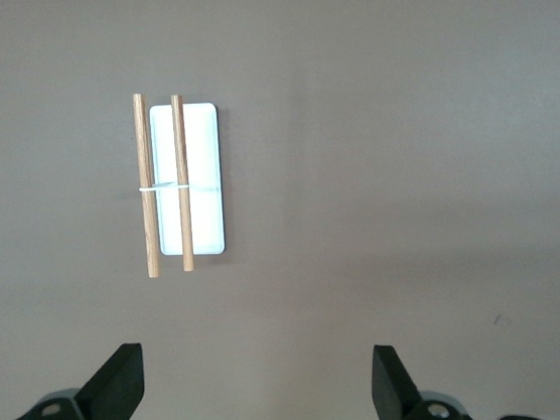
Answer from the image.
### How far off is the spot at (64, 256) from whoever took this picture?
roughly 66.9 centimetres

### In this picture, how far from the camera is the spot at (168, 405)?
roughly 68.9 centimetres

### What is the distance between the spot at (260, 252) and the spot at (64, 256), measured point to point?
roughly 33.9 centimetres

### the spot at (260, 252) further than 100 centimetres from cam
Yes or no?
no

